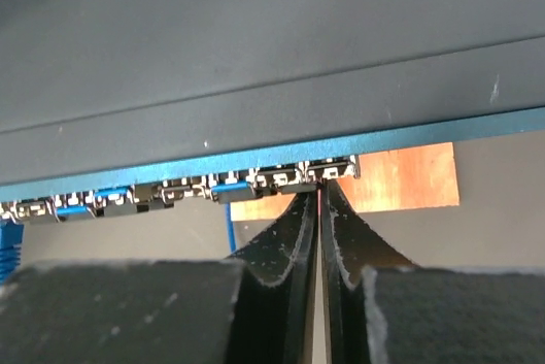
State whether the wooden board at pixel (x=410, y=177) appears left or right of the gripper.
right
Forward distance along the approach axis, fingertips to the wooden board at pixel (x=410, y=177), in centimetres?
12.9 centimetres
